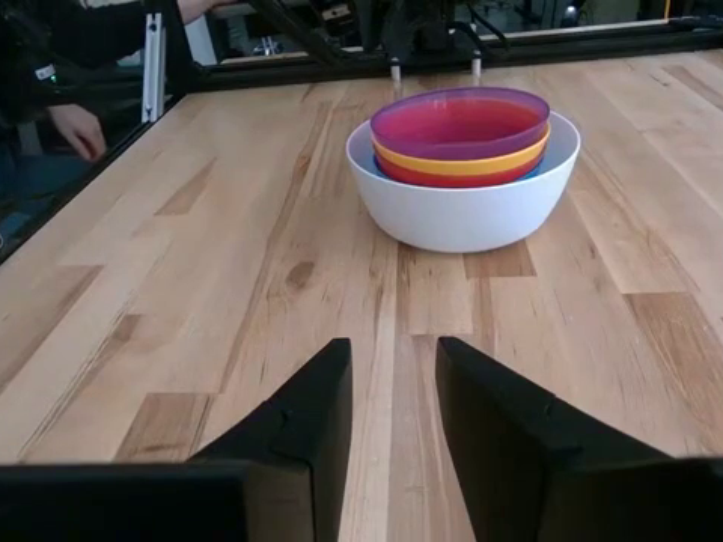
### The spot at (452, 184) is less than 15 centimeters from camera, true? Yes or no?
no

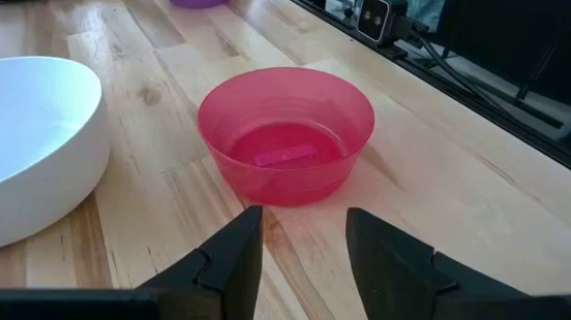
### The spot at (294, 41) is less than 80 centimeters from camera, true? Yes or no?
yes

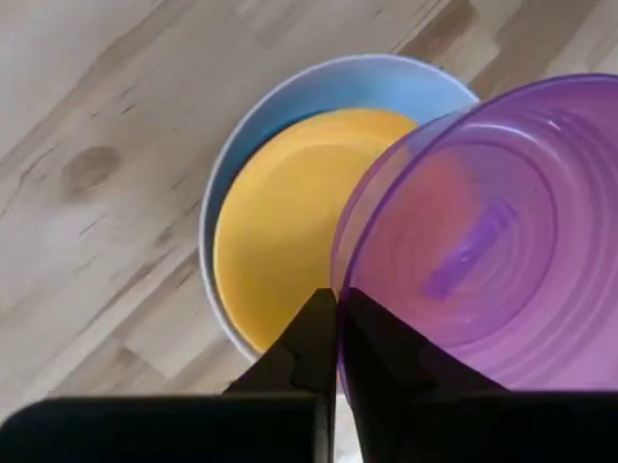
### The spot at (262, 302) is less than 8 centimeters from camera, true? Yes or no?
no

